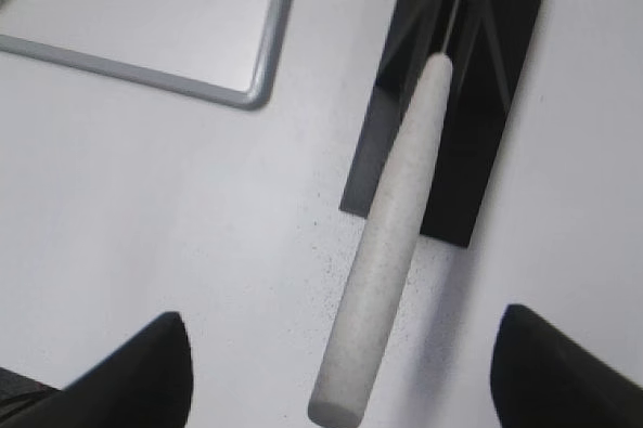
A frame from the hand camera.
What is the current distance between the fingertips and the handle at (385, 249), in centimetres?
6 centimetres
